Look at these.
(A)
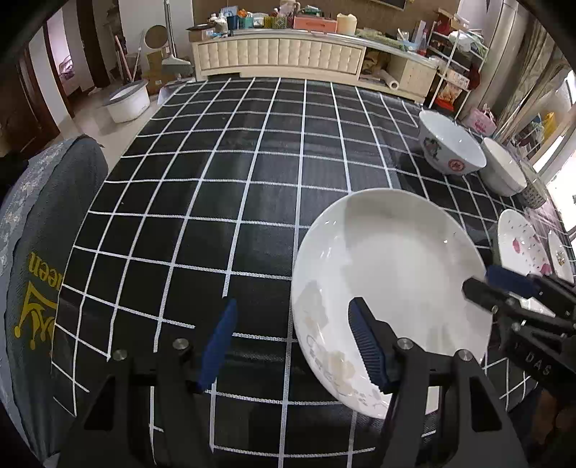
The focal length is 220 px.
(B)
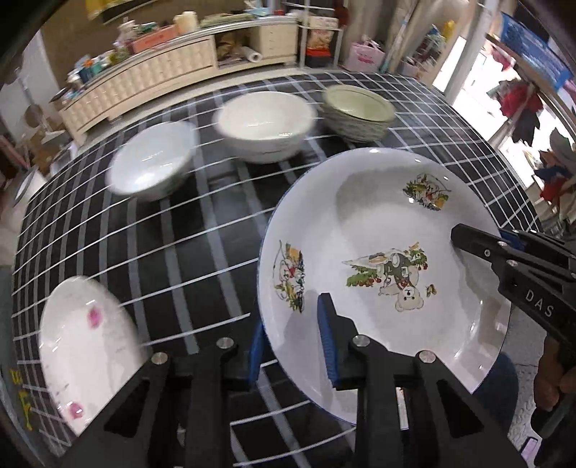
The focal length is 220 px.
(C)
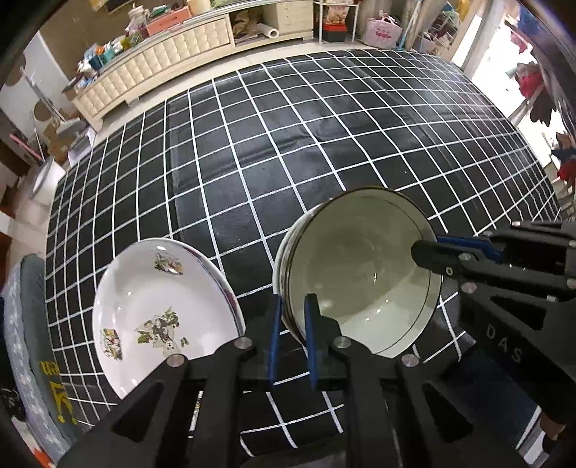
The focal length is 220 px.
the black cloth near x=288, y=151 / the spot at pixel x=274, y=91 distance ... 5.8 in
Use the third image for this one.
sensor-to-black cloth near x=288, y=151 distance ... 10.2 in
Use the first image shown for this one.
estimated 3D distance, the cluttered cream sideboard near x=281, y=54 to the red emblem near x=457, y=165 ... 57.3 in
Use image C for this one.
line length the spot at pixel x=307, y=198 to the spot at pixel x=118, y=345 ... 10.8 in
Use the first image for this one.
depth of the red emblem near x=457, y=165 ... 8.1 in
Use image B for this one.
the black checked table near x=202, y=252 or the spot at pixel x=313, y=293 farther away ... The black checked table near x=202, y=252
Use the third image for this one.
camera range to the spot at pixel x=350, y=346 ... 3.0 in
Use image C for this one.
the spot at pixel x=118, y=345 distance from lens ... 6.6 in
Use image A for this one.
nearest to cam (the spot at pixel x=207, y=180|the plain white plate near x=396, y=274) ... The plain white plate near x=396, y=274
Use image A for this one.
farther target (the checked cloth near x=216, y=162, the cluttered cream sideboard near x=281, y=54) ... The cluttered cream sideboard
